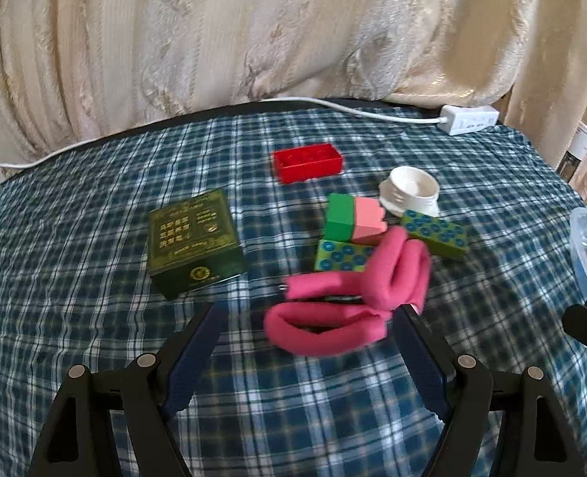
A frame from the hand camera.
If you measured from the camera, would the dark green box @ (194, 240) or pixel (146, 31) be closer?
The dark green box @ (194, 240).
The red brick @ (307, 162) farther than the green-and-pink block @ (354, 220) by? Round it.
7cm.
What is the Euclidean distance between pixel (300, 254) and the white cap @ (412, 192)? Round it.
12cm.
